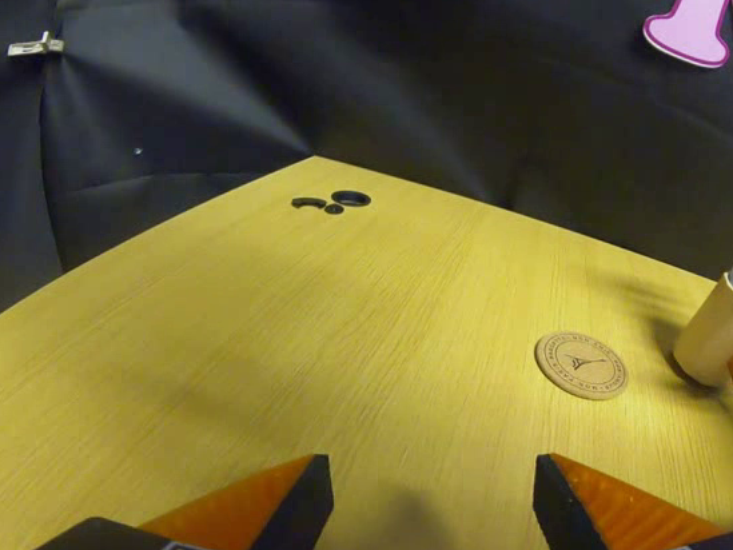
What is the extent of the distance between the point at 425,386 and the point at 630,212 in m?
0.457

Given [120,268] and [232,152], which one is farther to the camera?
[232,152]

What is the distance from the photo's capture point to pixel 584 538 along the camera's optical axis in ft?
0.263

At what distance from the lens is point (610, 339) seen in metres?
0.359

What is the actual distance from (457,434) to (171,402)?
18.8 centimetres

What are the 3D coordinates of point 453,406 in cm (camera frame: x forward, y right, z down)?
(27.9, 5.8, 10.4)

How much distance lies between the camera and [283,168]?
0.636 meters

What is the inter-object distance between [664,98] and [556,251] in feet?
0.918

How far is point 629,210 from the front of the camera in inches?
20.78

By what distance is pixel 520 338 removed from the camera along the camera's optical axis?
13.91 inches

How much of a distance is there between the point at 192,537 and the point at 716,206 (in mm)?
684

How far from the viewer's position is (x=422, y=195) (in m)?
0.613

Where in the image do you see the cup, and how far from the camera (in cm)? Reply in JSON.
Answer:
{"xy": [709, 333], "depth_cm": 29.6}

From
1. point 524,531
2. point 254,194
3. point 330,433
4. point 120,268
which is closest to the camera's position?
point 524,531

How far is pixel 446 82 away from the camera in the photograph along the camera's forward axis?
0.510m

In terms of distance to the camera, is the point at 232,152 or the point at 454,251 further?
the point at 232,152

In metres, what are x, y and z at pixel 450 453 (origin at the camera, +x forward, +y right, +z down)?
(0.242, 0.049, 0.127)

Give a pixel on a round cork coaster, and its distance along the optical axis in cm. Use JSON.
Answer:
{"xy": [580, 365], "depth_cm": 32.4}

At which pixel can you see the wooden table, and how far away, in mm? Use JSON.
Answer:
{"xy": [255, 346], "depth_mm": 308}

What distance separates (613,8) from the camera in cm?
35.3

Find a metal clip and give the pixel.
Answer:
[32, 47]
